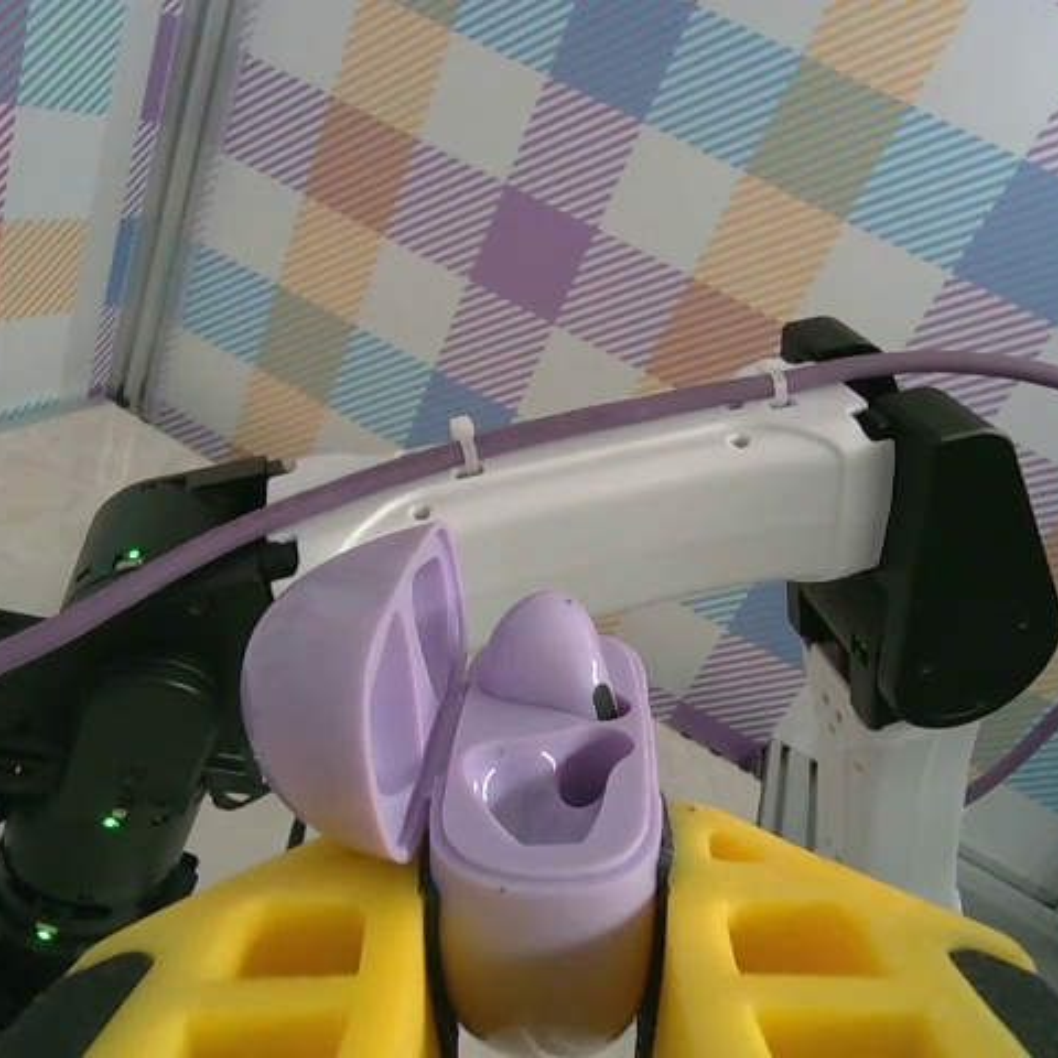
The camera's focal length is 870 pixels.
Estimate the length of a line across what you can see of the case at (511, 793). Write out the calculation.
Real size ~ 4.4 cm
Edges: (327, 564), (649, 964)
Apparent size = sqrt((649 - 327)**2 + (964 - 564)**2) = 514 px
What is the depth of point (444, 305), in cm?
78.6
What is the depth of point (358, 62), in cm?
73.7
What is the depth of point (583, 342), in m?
0.76
